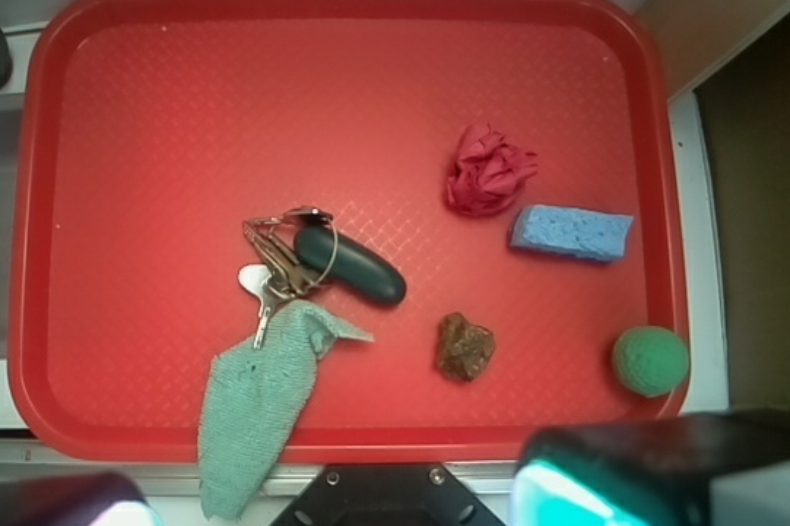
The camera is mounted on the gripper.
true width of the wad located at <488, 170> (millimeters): 47
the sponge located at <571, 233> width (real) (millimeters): 28
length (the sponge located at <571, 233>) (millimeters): 68
